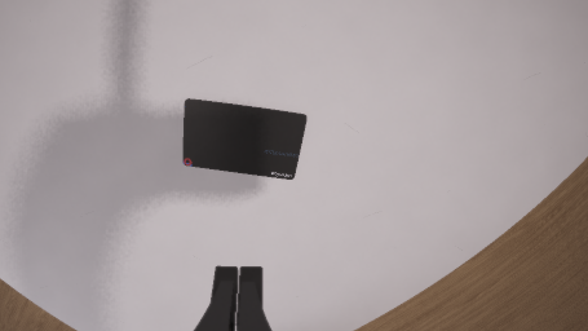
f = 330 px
Q: lateral offset of the surface at column 474, row 197 from the end effector's fingertips.
200 millimetres right
Determine the axial distance between the fingertips and the card.
121 millimetres
To center the gripper on the surface at column 442, row 104, go left or right?
right
If the jaws kept going straight ahead, would they pass within 20 millimetres of the card? (yes/no)
yes
Along the approach axis only, how far from the fingertips to the surface at column 442, row 104?
116 millimetres
Along the approach axis only, how far from the fingertips to the surface at column 474, row 197?
116 millimetres
